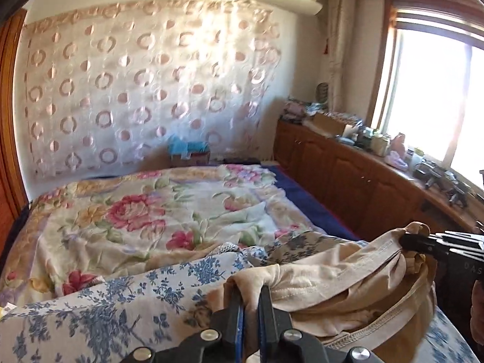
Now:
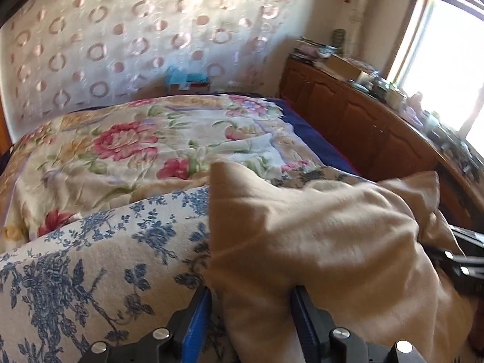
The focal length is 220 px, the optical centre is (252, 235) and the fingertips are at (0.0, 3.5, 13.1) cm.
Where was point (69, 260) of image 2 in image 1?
[116, 310]
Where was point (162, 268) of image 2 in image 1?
[176, 315]
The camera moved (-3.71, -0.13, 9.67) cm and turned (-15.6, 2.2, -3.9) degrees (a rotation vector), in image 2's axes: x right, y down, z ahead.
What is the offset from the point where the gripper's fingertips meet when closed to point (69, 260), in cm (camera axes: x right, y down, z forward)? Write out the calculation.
In image 1: (116, 310)
Lens distortion: too large to triangulate
Depth by eye: about 11.5 cm
Right of the camera: about -13.1 cm
Down from the camera: about 1.8 cm
From the fingertips = (right, down, depth) - fingertips = (-13.1, 1.8, 11.5) - (0.0, 3.5, 13.1) = (-13.1, -1.7, -1.6) cm
Between the fingers? no
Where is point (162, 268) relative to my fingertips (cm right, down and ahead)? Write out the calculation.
In image 1: (176, 315)
Lens distortion: too large to triangulate
Depth by eye: about 13.2 cm
Right of the camera: about -5.8 cm
Down from the camera: about 2.1 cm
From the fingertips = (right, down, depth) - fingertips = (-5.8, 2.1, 13.2) - (0.0, 3.5, 13.1) = (-5.8, -1.4, 0.1) cm
Between the fingers? no
